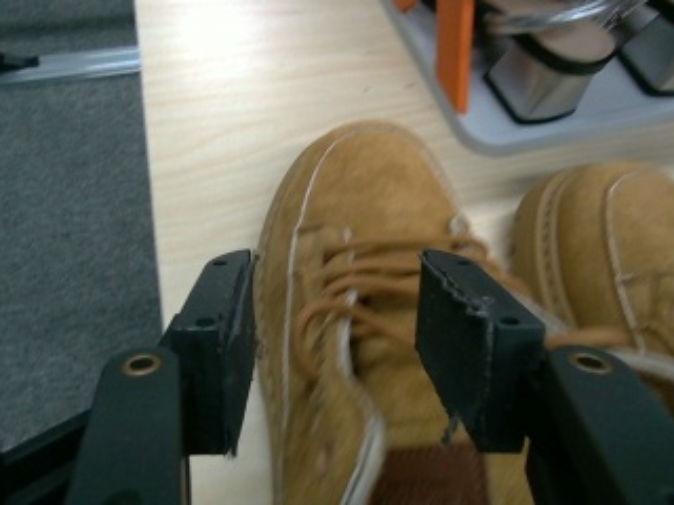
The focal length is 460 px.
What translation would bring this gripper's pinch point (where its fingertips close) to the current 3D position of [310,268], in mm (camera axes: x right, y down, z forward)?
(-11, -1, 71)

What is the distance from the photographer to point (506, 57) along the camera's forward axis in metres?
0.314

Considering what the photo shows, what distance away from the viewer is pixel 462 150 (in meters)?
0.317

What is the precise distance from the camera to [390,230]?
19.3cm

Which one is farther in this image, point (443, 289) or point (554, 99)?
point (554, 99)

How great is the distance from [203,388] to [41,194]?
3.606ft

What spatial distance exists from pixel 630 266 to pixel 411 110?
176mm

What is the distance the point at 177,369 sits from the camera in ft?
0.218

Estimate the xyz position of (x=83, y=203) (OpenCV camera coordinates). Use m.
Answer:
(-0.559, -0.109, 0.961)

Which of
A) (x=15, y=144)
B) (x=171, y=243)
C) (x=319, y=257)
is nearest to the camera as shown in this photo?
(x=319, y=257)

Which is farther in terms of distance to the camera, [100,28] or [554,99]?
[100,28]

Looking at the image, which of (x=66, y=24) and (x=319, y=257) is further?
(x=66, y=24)

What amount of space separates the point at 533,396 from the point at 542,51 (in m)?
0.274

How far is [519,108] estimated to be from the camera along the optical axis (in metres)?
0.316

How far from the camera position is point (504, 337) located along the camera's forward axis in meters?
0.073

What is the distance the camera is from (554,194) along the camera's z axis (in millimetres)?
254

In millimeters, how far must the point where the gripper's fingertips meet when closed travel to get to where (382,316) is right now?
62

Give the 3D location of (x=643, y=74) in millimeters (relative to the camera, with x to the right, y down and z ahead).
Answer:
(221, -129, 347)

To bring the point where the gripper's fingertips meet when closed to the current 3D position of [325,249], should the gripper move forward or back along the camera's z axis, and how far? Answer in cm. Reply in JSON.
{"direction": "forward", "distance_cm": 7.4}

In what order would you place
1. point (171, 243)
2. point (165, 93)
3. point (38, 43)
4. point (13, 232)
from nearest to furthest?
point (171, 243), point (165, 93), point (13, 232), point (38, 43)

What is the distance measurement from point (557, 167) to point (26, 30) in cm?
142.7

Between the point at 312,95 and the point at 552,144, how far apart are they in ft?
0.558

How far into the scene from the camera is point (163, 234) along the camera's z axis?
25.8cm

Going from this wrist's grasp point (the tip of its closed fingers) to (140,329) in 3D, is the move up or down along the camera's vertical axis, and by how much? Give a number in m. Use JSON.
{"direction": "down", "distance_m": 0.141}

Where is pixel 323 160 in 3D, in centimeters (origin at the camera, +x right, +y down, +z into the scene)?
(-0.7, -4.4, 21.9)

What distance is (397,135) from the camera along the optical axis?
0.230 metres

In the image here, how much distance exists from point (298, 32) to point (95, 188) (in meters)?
0.812
